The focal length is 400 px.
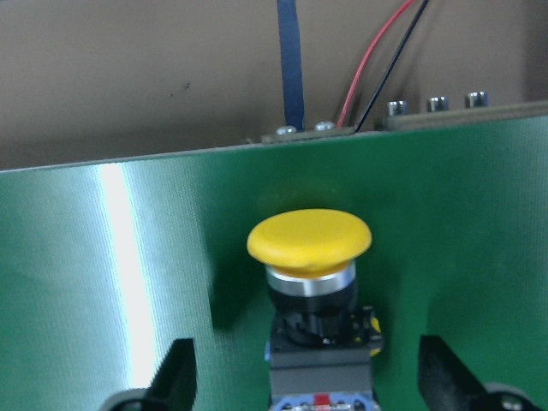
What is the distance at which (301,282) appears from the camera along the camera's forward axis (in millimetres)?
122

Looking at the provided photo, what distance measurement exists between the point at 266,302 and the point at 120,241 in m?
0.06

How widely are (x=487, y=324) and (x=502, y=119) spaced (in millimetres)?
77

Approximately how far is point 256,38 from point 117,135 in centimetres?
9.0

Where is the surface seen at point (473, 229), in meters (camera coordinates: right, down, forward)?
(0.072, 0.009, 0.145)

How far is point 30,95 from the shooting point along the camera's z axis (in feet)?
0.69

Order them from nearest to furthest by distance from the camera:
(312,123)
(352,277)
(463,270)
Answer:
(352,277), (463,270), (312,123)

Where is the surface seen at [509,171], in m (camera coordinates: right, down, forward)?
(0.082, -0.012, 0.141)

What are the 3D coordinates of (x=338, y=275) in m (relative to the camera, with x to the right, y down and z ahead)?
(0.019, 0.022, 0.123)

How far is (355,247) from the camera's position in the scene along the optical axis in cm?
12.2

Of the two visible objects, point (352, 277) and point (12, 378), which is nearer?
point (352, 277)

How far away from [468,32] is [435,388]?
0.17 metres

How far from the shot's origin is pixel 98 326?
0.527ft

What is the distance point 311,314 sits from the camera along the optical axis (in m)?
0.12

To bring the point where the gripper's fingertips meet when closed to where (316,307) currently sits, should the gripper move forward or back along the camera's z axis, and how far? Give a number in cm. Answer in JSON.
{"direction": "back", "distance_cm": 3.7}

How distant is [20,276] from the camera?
158mm

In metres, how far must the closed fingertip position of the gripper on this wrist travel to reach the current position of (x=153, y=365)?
0.06

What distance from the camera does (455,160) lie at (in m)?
0.14

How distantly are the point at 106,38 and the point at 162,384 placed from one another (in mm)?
173

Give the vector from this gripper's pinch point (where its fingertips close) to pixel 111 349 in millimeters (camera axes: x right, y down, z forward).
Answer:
(-79, 1, 2)

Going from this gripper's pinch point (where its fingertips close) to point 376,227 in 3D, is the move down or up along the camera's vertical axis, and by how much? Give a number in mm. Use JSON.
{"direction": "up", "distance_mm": 50}

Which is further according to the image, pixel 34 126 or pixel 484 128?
pixel 34 126

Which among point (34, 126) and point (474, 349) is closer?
point (474, 349)

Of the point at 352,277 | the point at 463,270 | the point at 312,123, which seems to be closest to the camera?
the point at 352,277

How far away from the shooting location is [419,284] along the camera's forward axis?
151mm

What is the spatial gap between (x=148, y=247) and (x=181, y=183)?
0.094 ft

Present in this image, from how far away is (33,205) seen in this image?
0.497 feet
